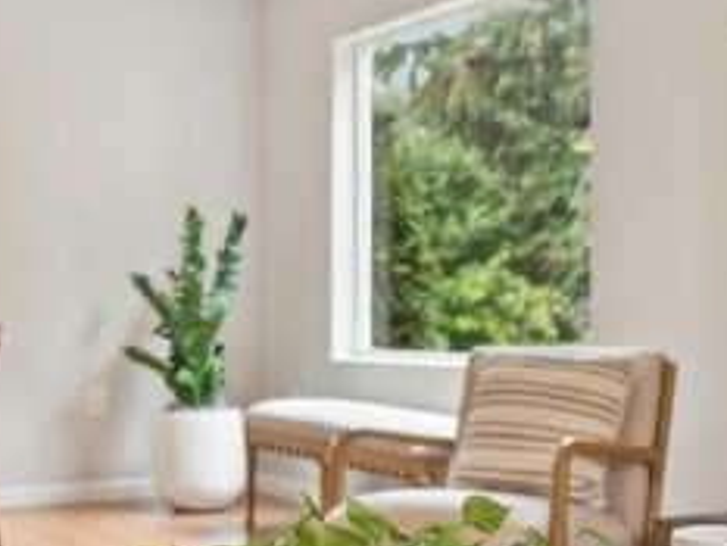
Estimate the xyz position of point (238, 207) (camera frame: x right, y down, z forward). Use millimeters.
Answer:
(-593, -312, 7020)

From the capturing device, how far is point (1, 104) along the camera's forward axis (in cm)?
654

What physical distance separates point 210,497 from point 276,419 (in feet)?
2.62

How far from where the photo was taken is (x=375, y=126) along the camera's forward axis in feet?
20.7

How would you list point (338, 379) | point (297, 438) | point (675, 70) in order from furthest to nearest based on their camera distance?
point (338, 379) → point (297, 438) → point (675, 70)

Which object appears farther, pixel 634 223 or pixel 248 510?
pixel 248 510

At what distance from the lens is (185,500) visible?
602 cm

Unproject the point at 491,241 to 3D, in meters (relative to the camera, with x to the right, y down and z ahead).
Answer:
(0.49, -0.12, 5.45)

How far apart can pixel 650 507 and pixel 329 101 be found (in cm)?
338

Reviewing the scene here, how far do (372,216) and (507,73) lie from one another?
120cm

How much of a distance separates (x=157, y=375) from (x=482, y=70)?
2269 mm

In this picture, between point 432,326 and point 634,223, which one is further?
point 432,326

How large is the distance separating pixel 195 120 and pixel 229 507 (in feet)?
6.21

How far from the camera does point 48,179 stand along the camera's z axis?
6.62 m

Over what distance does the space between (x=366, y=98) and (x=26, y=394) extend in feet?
6.61

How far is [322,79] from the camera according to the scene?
6.47 metres

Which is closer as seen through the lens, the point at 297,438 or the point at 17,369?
the point at 297,438

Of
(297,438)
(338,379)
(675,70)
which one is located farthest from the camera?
(338,379)

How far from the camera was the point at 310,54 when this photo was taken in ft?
21.6

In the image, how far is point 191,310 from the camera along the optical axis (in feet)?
20.6

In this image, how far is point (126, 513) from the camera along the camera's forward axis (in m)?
6.14

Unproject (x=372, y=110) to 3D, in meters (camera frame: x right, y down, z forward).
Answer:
(0.05, -0.71, 6.32)

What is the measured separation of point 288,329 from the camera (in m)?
6.77
